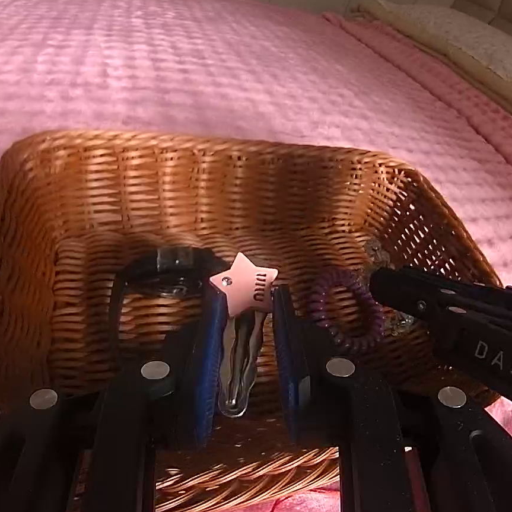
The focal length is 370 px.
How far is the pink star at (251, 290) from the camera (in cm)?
12.8
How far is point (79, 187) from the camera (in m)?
0.20
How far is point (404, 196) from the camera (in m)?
0.27
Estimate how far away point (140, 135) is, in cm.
20.7
